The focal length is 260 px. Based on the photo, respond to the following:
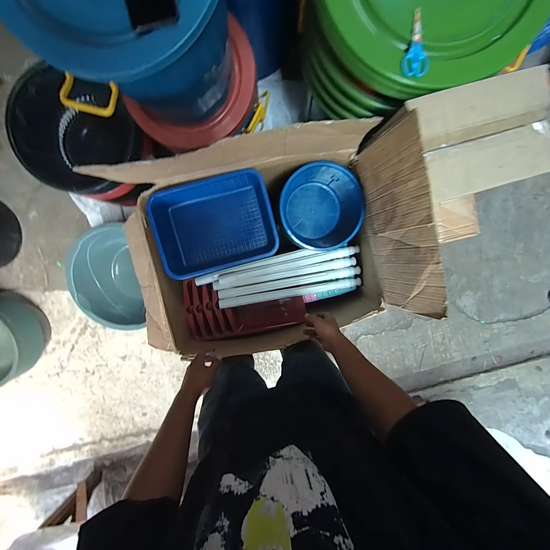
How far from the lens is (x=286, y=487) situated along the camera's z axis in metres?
0.28

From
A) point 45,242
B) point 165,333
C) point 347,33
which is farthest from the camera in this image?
point 45,242

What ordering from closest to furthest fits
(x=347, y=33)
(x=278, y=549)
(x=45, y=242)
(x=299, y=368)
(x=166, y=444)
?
1. (x=278, y=549)
2. (x=166, y=444)
3. (x=347, y=33)
4. (x=299, y=368)
5. (x=45, y=242)

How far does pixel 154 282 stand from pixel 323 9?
75.5 cm

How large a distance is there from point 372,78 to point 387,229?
1.099 feet

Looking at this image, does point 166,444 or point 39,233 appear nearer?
point 166,444

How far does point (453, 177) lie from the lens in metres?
0.53

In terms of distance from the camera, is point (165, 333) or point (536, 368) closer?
point (165, 333)

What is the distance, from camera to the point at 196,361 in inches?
24.63

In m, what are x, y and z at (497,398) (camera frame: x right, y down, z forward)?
(1.171, 0.651, 1.350)

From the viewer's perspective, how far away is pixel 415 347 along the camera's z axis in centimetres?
131.3

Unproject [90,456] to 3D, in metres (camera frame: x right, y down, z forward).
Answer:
(-0.974, 0.958, 1.349)

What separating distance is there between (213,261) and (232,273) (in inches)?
2.94

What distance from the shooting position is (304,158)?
731 millimetres

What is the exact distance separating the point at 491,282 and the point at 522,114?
1010 millimetres

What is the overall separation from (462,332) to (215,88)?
4.932ft

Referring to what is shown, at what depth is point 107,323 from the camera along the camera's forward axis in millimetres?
927

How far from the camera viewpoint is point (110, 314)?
97.2cm

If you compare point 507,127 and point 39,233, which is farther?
point 39,233

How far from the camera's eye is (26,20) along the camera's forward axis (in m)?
0.40

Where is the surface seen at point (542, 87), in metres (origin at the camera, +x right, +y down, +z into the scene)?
(0.540, -0.379, 0.516)

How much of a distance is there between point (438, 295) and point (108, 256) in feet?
3.67

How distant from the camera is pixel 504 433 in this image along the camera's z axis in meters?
1.35
